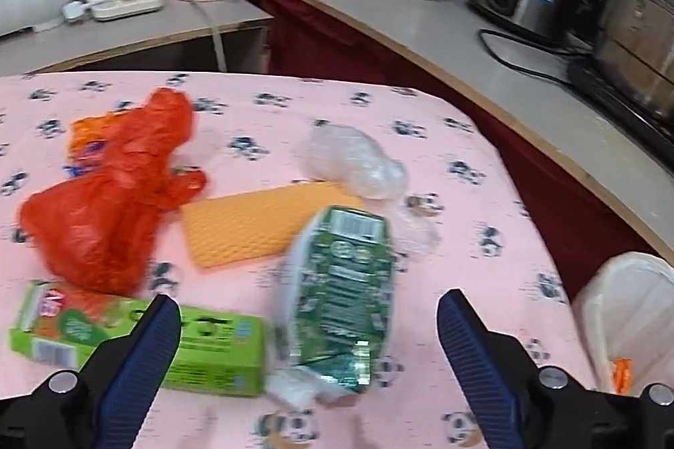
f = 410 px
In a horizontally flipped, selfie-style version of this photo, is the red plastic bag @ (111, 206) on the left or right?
right
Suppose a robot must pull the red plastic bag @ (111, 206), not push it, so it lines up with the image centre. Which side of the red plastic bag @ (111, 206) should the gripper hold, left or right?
right
